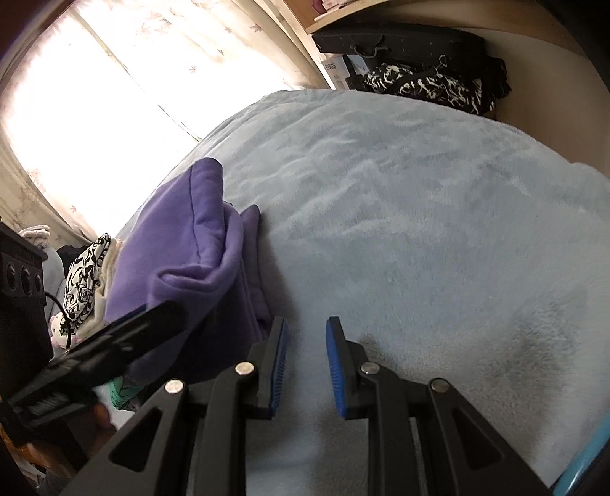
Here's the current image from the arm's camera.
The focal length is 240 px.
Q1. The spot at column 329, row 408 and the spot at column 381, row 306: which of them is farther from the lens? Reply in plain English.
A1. Measured from the camera, the farther of the spot at column 329, row 408 and the spot at column 381, row 306 is the spot at column 381, row 306.

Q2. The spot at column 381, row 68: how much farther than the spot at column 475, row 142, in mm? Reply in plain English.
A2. The depth gap between the spot at column 475, row 142 and the farther spot at column 381, row 68 is 419 mm.

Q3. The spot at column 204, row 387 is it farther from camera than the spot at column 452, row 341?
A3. No.

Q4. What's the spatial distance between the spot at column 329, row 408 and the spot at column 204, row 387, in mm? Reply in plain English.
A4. The estimated distance from the spot at column 204, row 387 to the spot at column 329, row 408 is 100 mm.

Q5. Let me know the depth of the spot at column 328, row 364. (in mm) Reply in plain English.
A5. The distance between the lens and the spot at column 328, row 364 is 156 mm.

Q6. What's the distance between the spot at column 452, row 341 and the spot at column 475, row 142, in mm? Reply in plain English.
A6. From the spot at column 452, row 341 to the spot at column 475, row 142 it is 248 mm.

